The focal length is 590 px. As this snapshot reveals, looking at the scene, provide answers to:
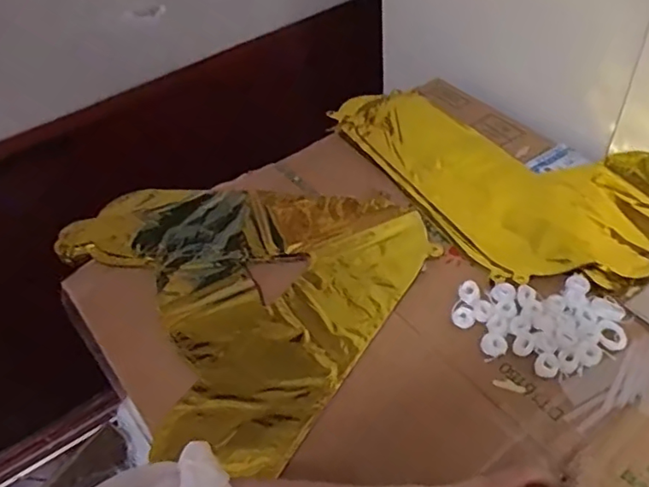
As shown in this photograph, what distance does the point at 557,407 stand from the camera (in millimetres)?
507

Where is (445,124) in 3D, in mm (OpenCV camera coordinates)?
(159, -157, 782)

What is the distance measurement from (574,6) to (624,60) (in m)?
0.204

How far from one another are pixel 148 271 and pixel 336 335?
22.9 cm

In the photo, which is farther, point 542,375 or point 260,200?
point 260,200

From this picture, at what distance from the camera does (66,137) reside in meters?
0.940

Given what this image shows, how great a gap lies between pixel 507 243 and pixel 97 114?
2.219 ft

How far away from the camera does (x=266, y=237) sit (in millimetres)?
657

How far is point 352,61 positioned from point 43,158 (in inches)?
23.43

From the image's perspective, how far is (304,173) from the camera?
74.4 cm

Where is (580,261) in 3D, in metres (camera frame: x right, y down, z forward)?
(0.254, 0.017, 0.591)

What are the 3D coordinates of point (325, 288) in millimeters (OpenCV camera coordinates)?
(1, 46, 607)

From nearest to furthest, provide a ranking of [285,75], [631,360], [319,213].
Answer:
[631,360]
[319,213]
[285,75]

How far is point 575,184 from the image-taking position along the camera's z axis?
2.249ft

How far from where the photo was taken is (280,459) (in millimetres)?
494

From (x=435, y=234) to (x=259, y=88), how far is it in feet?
1.876

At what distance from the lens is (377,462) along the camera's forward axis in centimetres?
49.0

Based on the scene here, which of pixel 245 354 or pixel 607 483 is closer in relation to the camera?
pixel 607 483

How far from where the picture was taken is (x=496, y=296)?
0.579 m

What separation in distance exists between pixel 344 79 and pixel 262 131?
0.640 ft

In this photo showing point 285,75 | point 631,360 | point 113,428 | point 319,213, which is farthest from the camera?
point 285,75

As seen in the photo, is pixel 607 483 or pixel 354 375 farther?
pixel 354 375

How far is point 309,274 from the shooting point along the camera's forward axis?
2.023 feet
